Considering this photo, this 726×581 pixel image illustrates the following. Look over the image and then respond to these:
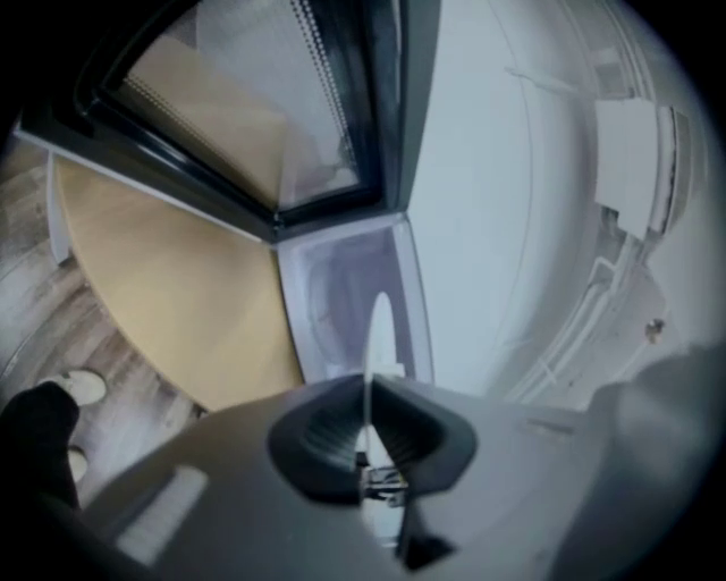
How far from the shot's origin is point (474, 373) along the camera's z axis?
215.0 cm

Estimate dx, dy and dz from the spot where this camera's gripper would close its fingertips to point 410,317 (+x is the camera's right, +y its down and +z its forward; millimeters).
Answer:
(61, -10, 155)

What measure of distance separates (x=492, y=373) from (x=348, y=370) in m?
3.053

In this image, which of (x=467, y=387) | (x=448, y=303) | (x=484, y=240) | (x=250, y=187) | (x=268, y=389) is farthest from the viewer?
(x=467, y=387)

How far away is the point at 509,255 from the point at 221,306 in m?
1.669

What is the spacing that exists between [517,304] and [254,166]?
2184mm

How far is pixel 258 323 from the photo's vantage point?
220mm

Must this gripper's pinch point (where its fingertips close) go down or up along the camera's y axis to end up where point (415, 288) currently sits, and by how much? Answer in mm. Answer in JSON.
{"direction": "up", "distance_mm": 55}

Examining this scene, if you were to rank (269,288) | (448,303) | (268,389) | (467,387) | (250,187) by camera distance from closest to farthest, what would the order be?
(250,187) → (268,389) → (269,288) → (448,303) → (467,387)

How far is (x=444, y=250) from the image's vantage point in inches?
41.97

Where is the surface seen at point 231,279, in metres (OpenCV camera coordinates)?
(-0.169, -0.013, 0.183)

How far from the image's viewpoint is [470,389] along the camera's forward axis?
97.09 inches

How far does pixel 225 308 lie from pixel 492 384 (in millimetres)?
3826

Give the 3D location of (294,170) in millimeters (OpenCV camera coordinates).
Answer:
(-72, -120, 144)

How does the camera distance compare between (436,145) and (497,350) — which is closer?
(436,145)

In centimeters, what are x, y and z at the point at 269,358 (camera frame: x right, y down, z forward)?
(-14.7, 10.3, 22.9)

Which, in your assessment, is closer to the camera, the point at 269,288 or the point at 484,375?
the point at 269,288

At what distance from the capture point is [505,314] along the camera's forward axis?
4.983ft

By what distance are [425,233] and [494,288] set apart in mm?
882

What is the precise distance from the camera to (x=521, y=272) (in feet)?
4.060

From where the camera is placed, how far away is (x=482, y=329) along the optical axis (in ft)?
5.236

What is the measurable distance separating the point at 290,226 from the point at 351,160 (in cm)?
13.6

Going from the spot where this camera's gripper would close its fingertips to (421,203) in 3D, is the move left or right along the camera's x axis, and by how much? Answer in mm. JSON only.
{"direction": "right", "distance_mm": 306}

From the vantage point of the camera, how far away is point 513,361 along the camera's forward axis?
2148mm

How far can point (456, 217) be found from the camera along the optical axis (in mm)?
948

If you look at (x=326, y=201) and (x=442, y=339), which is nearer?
(x=326, y=201)

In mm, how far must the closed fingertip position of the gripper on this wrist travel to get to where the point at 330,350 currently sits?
243
